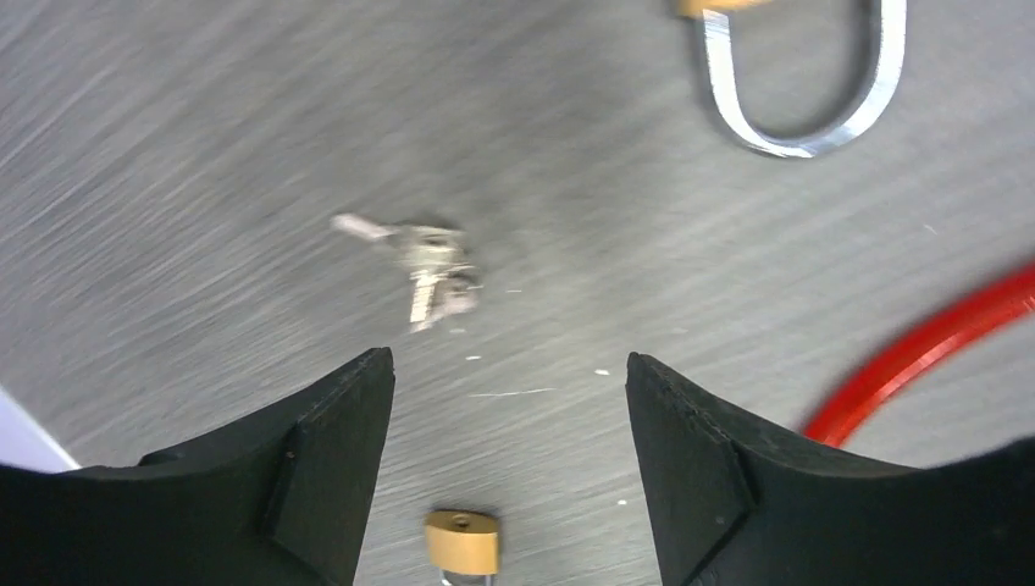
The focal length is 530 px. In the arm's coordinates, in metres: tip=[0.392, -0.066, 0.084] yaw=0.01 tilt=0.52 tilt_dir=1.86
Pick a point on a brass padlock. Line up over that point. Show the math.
Brass padlock: at (461, 534)
Going straight down, the gripper lands at: (534, 278)
Gap right in the image ≈ -0.032 m
Gap up in the image ≈ -0.132 m
Image right, in the arm's axes = (cos(yaw), sin(yaw)) = (cos(0.01), sin(0.01)) = (1.000, 0.010)
Image up, in the arm's axes = (-sin(yaw), cos(yaw)) = (-0.010, 1.000)
Move = gap right × image right + gap up × image up = -0.032 × (1.000, 0.010) + (-0.132) × (-0.010, 1.000) = (-0.031, -0.132) m
New position = tip + move = (0.392, -0.066) + (-0.031, -0.132) = (0.361, -0.198) m
Length of the move = √((-0.031)² + (-0.132)²) = 0.136 m
Already lined up (within 0.02 m)? 0.136 ≥ 0.02, so no
